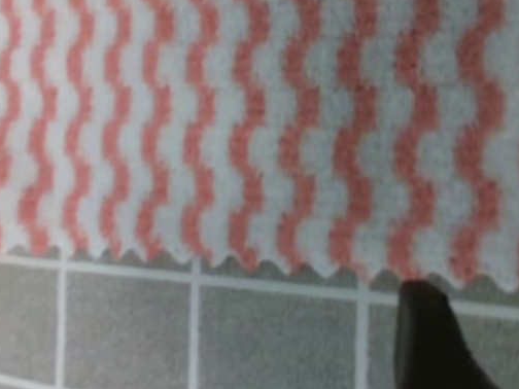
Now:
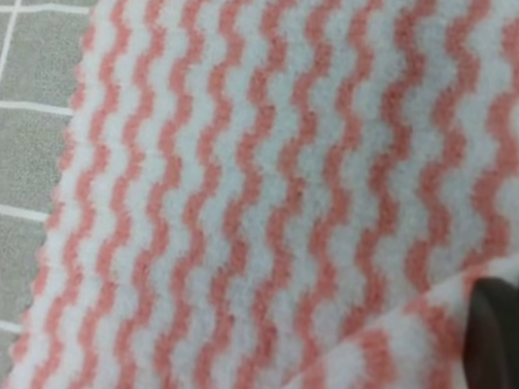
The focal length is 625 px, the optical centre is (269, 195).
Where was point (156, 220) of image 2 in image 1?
out of view
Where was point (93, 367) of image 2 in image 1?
[16, 30]
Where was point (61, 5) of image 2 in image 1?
out of view
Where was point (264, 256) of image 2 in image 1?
out of view
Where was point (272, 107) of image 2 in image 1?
out of view
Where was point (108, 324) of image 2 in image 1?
out of view
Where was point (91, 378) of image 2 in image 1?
[16, 40]
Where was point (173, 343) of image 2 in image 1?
out of view
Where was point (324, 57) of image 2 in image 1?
out of view
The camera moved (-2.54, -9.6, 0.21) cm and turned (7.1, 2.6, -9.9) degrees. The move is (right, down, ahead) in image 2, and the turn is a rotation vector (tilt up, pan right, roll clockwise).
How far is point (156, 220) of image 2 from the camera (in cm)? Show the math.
In image 1: out of view, so can't triangulate
Depth ≈ 20.2 cm
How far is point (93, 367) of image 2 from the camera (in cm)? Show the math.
In image 1: (16, 30)
Lens distortion: small
Corrected for the turn = (16, 30) rotated by (-7.1, -2.6, 9.9) degrees = (16, 65)
Shift in y = 65 - 367 = -302 px
Pixels from centre = 65 - 195 = -130 px
Depth = (focal length * move down - pixels from centre * move ahead) / shift = (625 * (-9.6) - (-130) * 0.21) / (-302) = (-6000 - (-27.3)) / (-302) = -5972.7 / (-302) = 19.8 cm
